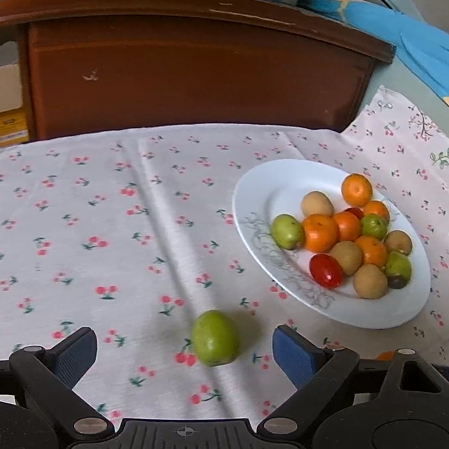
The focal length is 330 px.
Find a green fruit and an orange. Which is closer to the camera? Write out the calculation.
Green fruit: at (213, 334), depth ≈ 17.6 cm
Orange: at (356, 188), depth ≈ 29.2 cm
Compare the depths: 17.6 < 29.2
Closer: green fruit
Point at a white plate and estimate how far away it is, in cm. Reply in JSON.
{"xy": [274, 188], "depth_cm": 30.2}
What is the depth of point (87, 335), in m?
0.131
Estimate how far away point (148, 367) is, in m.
0.183
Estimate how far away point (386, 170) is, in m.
0.378
